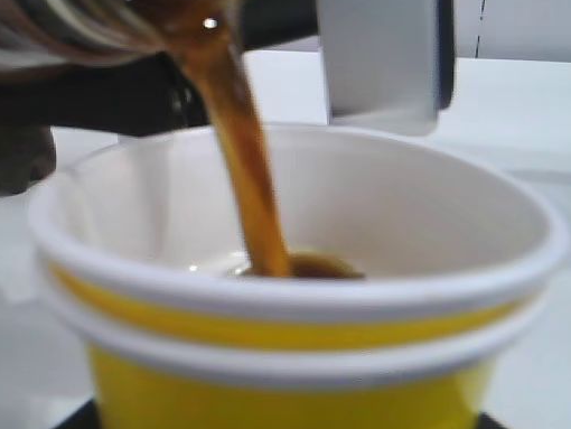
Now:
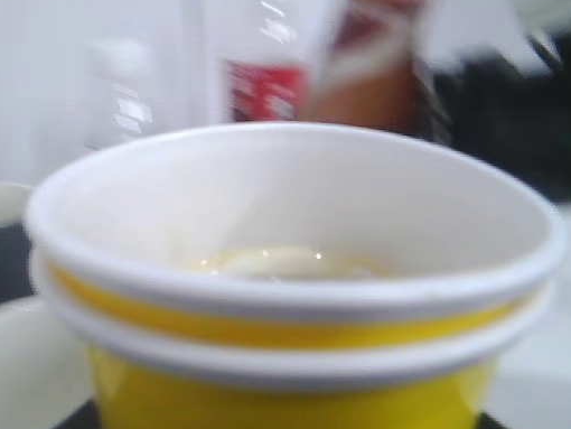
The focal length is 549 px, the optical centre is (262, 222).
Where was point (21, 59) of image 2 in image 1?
out of view
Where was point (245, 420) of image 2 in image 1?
moved
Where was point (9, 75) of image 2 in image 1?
out of view
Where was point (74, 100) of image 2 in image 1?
out of view
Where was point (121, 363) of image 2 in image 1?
on the gripper
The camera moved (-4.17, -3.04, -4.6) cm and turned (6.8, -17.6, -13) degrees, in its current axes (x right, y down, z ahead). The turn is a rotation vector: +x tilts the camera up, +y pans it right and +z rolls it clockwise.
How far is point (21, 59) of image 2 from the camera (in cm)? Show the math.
Same point in image 1: out of view, so can't triangulate
Depth ~ 44.4 cm
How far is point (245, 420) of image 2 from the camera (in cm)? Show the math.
Same point in image 1: it moved, so can't triangulate
Depth ~ 5.5 cm
